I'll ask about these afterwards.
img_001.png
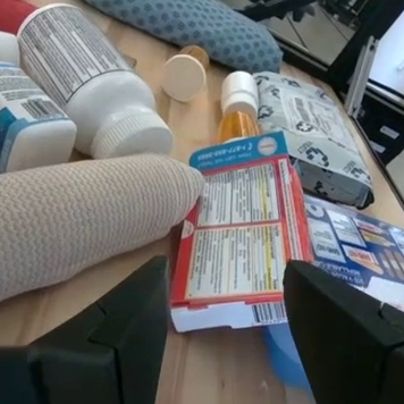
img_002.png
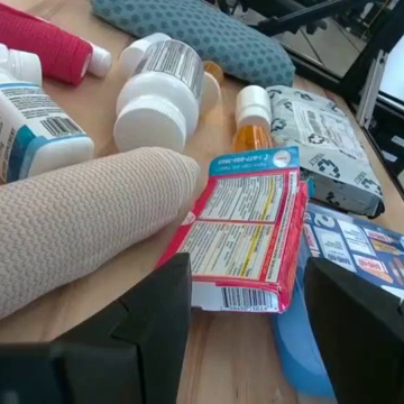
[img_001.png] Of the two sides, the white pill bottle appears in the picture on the left.
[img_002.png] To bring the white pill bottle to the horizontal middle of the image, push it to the right.
